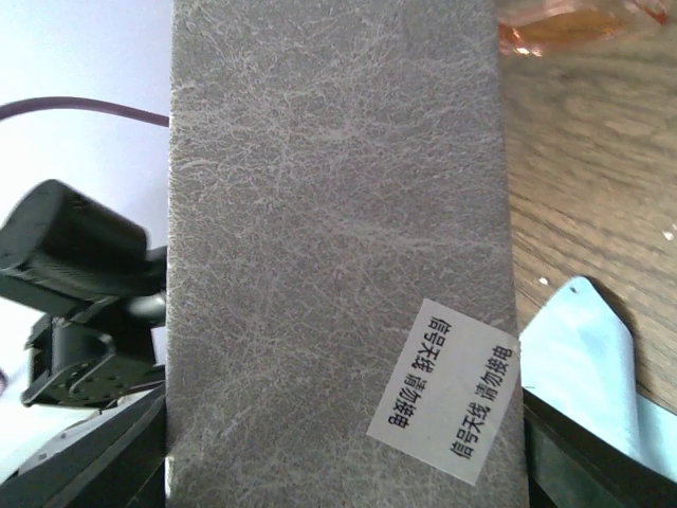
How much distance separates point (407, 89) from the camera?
76 millimetres

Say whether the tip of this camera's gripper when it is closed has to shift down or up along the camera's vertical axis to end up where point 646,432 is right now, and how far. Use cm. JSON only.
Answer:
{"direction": "down", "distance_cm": 5.0}

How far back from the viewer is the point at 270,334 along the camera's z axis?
0.230 feet

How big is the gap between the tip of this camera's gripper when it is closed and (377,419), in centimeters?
2.7

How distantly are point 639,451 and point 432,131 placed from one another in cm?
20.3

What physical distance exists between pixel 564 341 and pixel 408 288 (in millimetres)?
195

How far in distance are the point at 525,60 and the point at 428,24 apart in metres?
0.185

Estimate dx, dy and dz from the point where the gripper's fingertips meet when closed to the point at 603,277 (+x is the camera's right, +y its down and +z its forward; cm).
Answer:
(13.2, -2.3, 10.9)

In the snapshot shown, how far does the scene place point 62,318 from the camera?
25.3 cm

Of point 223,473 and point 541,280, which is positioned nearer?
point 223,473

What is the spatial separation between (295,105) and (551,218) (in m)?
0.197

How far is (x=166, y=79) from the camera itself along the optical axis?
0.548m

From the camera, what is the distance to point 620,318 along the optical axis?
19.9cm

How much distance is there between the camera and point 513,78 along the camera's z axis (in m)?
0.236

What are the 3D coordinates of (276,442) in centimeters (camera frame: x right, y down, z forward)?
(-1.0, 3.2, 6.9)

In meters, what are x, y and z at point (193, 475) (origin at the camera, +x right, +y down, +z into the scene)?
(-0.020, 0.030, 0.056)

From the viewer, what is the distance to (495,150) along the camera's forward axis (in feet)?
0.246

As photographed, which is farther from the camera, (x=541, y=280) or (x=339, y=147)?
(x=541, y=280)

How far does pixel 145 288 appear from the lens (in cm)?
25.6

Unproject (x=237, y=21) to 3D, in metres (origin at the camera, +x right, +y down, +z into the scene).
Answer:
(-0.018, -0.043, 0.076)

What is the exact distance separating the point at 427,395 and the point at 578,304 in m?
0.183

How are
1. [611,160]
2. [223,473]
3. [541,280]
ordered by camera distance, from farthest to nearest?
1. [541,280]
2. [611,160]
3. [223,473]

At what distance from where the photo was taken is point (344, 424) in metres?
0.069

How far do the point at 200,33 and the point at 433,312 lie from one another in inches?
2.60

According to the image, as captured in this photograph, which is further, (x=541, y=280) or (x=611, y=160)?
(x=541, y=280)

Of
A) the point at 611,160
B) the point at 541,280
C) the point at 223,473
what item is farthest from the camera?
the point at 541,280

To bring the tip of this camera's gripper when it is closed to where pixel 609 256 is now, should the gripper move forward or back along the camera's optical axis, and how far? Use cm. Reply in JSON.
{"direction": "forward", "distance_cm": 10.5}
